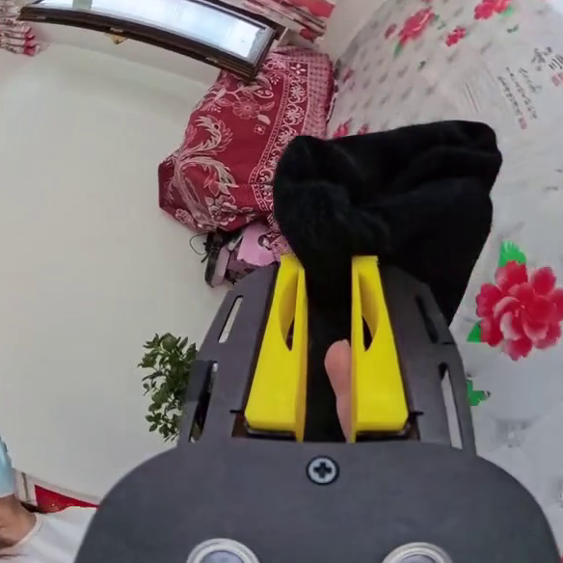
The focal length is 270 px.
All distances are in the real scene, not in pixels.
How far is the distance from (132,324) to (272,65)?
1.468 metres

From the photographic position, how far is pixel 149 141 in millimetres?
1362

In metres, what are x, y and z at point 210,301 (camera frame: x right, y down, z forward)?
(-0.368, 0.103, 1.385)

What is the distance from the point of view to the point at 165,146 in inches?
54.91

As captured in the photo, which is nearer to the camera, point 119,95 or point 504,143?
point 504,143

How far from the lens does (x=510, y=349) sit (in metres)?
0.276

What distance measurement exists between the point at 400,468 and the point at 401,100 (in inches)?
35.22

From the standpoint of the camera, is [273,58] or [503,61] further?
[273,58]

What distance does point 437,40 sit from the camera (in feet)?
1.695

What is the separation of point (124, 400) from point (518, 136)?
166.0 centimetres

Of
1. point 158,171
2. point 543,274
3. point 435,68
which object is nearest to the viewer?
point 543,274

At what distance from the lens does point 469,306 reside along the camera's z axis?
354 mm

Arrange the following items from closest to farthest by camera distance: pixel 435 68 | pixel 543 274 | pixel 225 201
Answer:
pixel 543 274
pixel 435 68
pixel 225 201

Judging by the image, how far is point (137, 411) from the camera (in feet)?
3.796

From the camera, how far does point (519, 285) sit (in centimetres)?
28.4

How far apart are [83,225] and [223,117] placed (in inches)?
34.97

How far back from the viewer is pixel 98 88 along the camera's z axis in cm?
124.8

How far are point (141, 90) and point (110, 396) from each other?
1.775m

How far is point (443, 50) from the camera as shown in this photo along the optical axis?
49.0 centimetres

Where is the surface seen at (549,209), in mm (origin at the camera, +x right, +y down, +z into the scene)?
(373, -95, 249)

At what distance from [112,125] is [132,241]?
2.438 ft

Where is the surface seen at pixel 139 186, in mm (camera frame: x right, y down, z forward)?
(-783, -497, 1316)

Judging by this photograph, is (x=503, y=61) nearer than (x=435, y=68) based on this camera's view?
Yes
